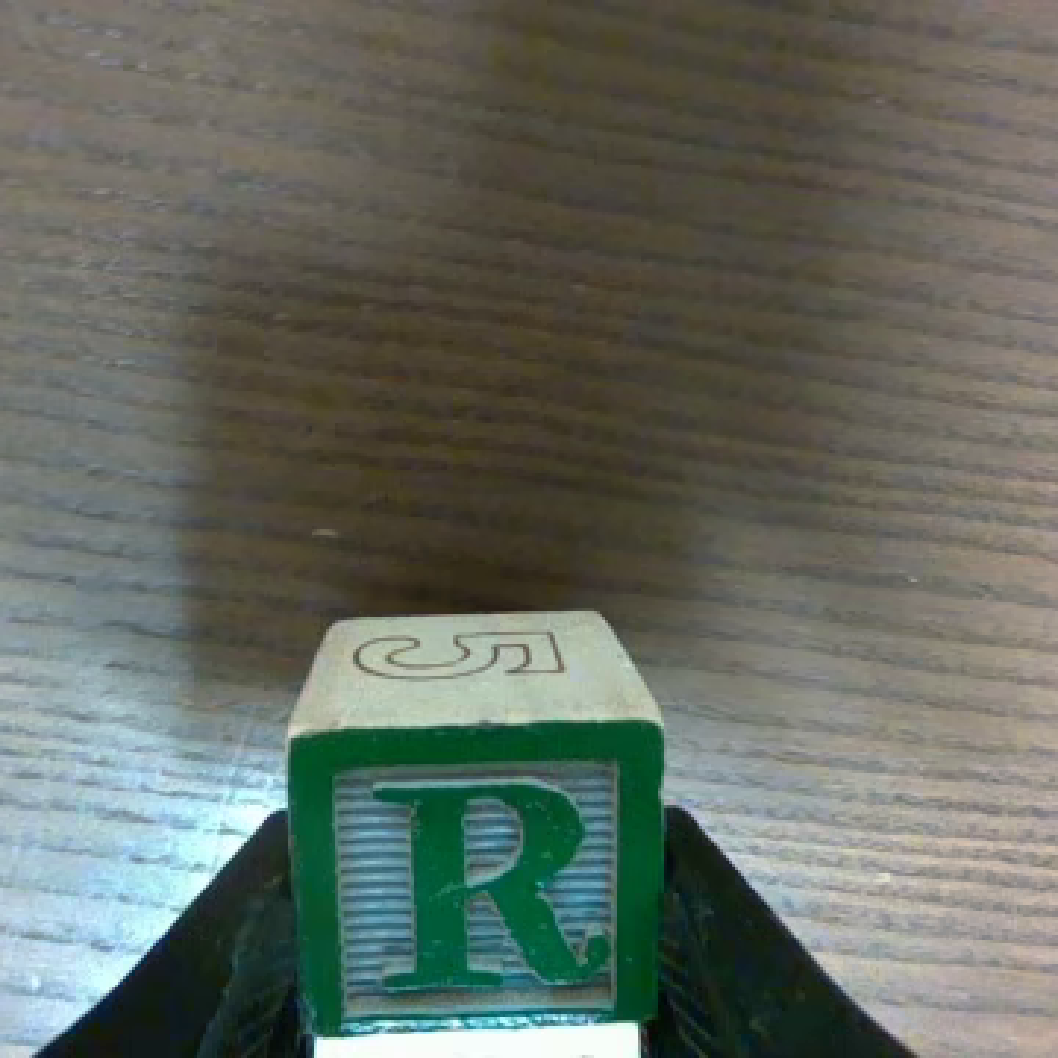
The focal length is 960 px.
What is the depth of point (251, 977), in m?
0.069
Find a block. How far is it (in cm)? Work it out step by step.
Position in the image: (474, 721)
Edge pixels: (293, 828), (660, 815)
Size in the image = √((660 - 293)² + (828 - 815)²) = 367 px
Actual size ≈ 2.8 cm
Distance from the camera = focal length × actual size / size in the image = 960 × 2.8 / 367 = 7.3 cm
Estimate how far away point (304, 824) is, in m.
0.073
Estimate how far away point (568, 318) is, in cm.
11.0
